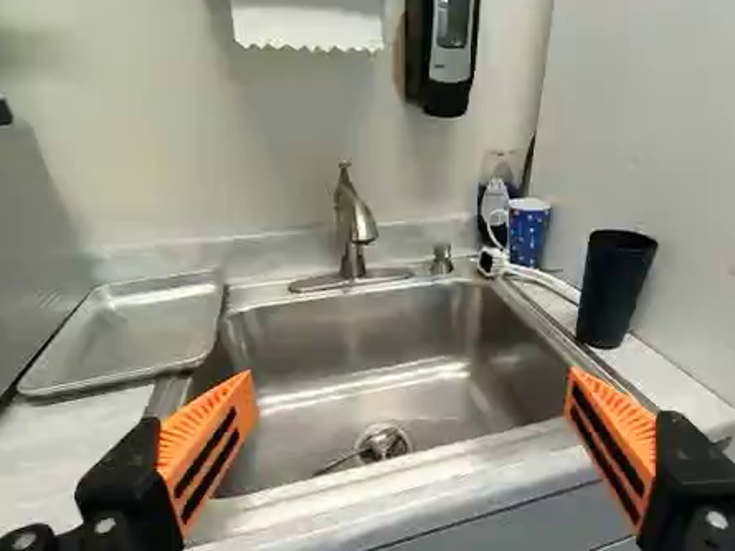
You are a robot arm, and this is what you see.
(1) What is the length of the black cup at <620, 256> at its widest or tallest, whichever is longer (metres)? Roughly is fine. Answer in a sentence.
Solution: A ruler laid along the black cup at <620, 256> would read about 0.18 m.
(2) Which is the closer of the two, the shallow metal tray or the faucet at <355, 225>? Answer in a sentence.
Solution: From the camera's viewpoint, the closer of the shallow metal tray and the faucet at <355, 225> is the faucet.
